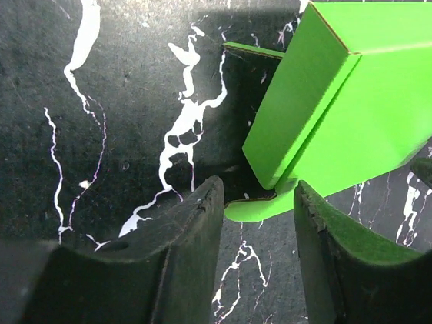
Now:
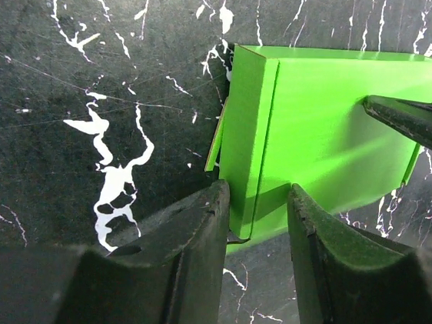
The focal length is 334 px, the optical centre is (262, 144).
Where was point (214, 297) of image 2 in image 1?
on the gripper
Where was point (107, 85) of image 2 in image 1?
[207, 24]
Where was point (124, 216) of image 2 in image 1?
[185, 155]
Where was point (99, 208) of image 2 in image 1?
[169, 138]
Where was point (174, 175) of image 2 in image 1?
[236, 128]
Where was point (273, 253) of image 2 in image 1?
[297, 251]
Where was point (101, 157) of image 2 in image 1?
[185, 88]
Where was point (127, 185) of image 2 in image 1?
[196, 123]
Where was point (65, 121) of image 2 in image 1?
[169, 45]
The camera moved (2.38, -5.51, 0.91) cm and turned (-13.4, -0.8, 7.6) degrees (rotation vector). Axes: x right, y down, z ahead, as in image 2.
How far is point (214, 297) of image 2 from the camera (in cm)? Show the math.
Same point in image 1: it moves with the camera, so can't triangulate
Depth ≈ 10.4 cm
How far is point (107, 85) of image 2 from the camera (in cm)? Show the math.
Same point in image 1: (207, 24)
Lens distortion: small
Corrected for the turn = (207, 24) rotated by (13.4, 0.8, -7.6) degrees = (183, -64)
Disparity in y = -64 - 85 = -149 px
Pixels from centre = -64 - 144 = -208 px
Depth = (focal length * move down - pixels from centre * move ahead) / disparity = (334 * (-5.51) - (-208) * 0.91) / (-149) = (-1840.34 - (-189.28)) / (-149) = -1651.06 / (-149) = 11.1 cm
